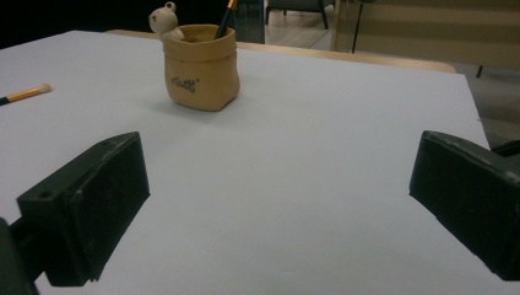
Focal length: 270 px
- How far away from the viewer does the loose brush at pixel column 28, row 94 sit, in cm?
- 35 cm
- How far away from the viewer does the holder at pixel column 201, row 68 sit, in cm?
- 27 cm
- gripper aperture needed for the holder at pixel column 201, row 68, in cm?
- 8 cm
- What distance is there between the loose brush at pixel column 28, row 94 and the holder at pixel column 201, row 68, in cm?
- 26 cm
